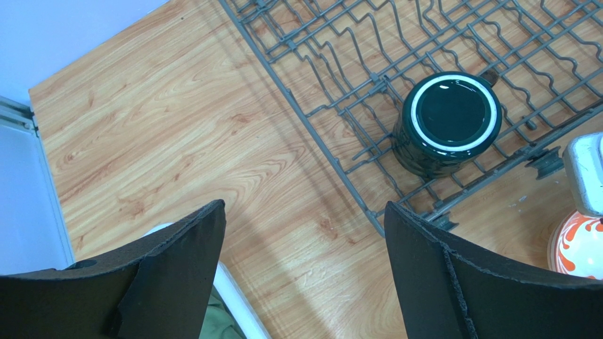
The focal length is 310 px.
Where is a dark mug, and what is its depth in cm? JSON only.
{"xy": [446, 128], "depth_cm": 26.1}
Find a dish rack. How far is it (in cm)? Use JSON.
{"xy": [346, 52], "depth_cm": 39.4}
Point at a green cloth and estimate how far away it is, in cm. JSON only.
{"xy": [224, 326], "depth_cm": 31.1}
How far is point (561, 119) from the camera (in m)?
0.329
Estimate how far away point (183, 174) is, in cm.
40.4
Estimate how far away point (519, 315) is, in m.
0.055
